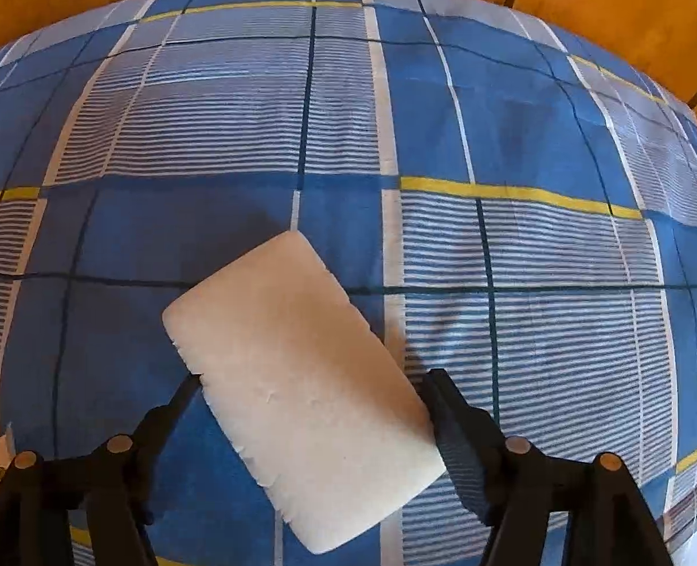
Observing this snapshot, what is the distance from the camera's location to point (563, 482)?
0.064 m

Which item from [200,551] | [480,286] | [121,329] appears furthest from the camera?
[480,286]

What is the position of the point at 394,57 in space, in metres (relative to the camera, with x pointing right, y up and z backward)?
(0.029, 0.129, -0.171)

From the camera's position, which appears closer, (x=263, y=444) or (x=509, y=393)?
(x=263, y=444)

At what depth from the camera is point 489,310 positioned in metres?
0.130

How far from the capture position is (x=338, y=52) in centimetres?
16.8

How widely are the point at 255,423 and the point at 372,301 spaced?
59 millimetres

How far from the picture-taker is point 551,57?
0.201 metres

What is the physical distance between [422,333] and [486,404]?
3.7 cm

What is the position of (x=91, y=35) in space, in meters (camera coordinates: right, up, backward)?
(-0.194, 0.194, -0.167)

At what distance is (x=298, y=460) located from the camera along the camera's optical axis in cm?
9.3

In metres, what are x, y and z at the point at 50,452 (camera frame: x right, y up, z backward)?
(-0.118, -0.071, -0.091)

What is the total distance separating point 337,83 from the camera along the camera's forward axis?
159 millimetres

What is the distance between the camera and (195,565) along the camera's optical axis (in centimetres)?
8.6

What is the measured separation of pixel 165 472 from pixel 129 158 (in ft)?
0.454

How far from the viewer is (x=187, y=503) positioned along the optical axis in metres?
0.095

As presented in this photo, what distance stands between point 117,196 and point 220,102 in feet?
0.224

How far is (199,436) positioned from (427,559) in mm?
93

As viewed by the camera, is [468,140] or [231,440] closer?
[231,440]

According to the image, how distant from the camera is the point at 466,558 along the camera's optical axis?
0.316 feet

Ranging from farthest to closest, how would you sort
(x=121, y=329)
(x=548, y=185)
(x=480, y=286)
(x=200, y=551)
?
(x=548, y=185) → (x=480, y=286) → (x=121, y=329) → (x=200, y=551)

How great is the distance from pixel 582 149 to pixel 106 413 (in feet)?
0.897

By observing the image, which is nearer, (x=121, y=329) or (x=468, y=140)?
(x=121, y=329)
